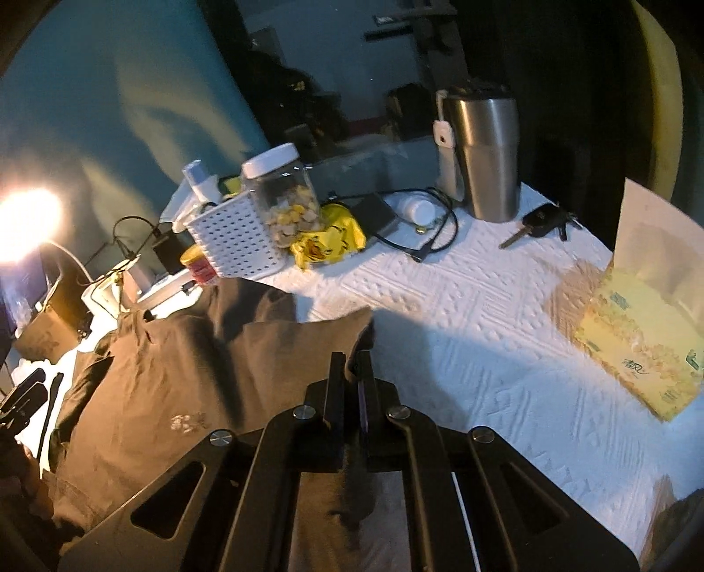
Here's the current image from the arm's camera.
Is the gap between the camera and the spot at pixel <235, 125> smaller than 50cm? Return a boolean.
true
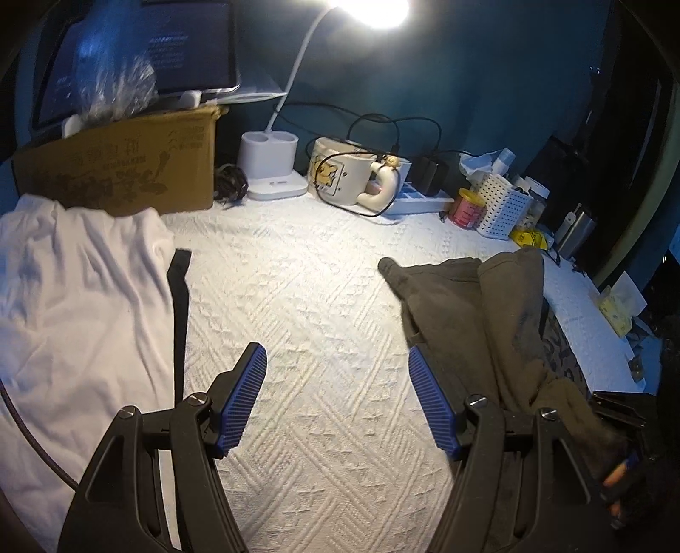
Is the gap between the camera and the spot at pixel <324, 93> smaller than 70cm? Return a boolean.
true
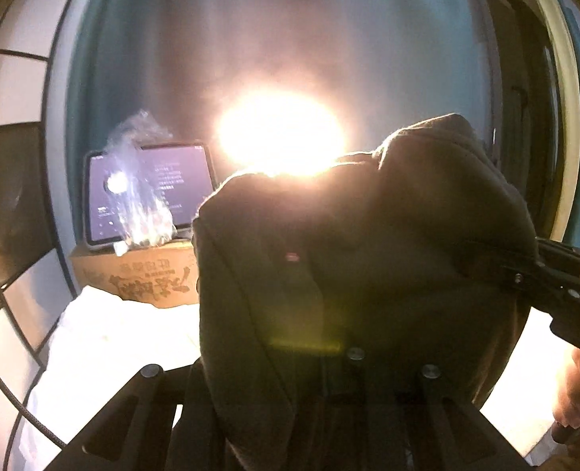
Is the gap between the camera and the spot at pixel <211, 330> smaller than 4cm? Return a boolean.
false
